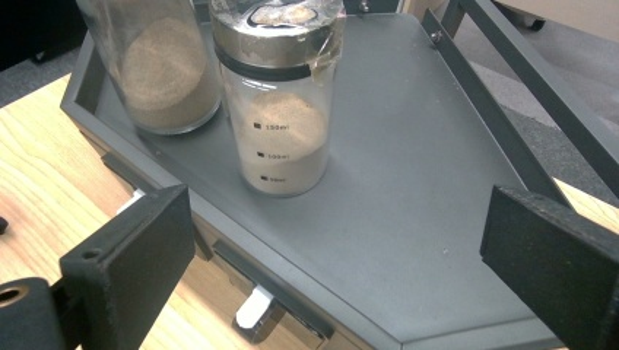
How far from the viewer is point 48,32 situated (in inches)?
44.77

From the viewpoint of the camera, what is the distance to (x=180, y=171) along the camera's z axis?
0.20 metres

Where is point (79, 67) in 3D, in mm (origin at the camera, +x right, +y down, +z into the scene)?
(-161, -76, 222)

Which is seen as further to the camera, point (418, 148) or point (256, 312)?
point (418, 148)

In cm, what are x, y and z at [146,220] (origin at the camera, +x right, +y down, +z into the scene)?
(-3.6, 1.0, 7.0)

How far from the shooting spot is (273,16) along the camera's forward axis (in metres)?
0.12

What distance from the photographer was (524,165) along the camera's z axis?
20.3cm

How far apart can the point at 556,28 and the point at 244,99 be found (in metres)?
2.49

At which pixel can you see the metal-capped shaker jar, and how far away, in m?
[281,110], 0.137 m

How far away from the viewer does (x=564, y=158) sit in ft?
4.08

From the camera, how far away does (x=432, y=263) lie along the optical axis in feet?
0.56

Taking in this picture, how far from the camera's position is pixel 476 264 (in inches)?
6.76

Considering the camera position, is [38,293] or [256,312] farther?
[256,312]

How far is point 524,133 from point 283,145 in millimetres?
1491

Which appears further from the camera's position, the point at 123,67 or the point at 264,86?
the point at 123,67

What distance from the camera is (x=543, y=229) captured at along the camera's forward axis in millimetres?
72

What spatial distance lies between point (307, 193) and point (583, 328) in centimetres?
14.3

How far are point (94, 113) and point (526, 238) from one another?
260 mm
